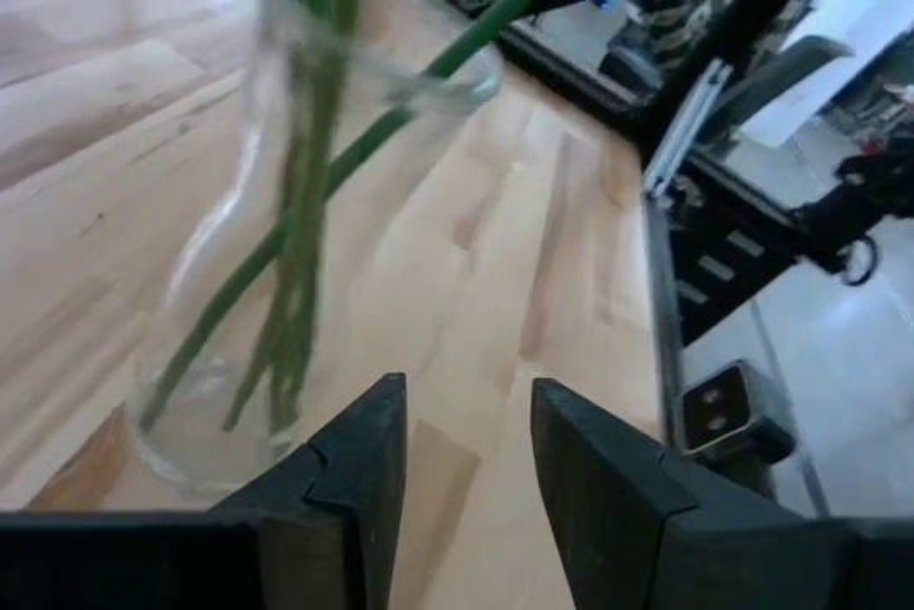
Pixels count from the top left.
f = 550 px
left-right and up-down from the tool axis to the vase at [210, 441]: 0.078m to the left, 0.041m down.
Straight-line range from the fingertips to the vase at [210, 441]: 0.101m.
